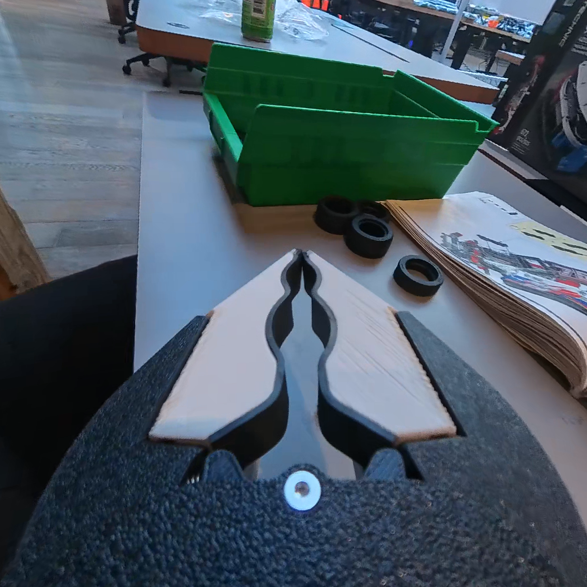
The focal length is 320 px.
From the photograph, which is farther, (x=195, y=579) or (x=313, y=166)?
(x=313, y=166)

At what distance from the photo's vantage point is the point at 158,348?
0.21 m

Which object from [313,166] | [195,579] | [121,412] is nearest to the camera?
[195,579]

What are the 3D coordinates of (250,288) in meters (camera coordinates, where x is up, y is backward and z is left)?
(0.002, -0.109, 0.014)

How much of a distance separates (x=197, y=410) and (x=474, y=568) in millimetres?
54

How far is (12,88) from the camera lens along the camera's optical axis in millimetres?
2110

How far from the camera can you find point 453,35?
225.0 cm

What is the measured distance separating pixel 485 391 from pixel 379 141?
11.82 inches

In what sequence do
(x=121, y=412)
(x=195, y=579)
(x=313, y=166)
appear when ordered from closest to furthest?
(x=195, y=579) < (x=121, y=412) < (x=313, y=166)

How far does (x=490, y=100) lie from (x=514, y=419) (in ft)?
2.96

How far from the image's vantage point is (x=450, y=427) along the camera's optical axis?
6.5cm

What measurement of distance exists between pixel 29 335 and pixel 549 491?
373 mm

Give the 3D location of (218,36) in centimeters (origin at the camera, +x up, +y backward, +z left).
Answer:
(43.3, -53.0, 12.4)

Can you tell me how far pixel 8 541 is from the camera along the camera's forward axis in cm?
20.1

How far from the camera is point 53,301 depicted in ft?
1.07

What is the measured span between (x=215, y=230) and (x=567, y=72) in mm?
642

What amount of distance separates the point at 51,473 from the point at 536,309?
0.38m

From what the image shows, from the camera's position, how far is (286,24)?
651 millimetres

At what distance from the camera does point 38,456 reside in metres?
0.24

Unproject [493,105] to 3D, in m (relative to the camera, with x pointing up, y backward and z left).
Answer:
(0.468, -0.759, -0.495)

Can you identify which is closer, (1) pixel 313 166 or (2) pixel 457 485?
(2) pixel 457 485

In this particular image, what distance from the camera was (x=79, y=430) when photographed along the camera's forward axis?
26.6 cm
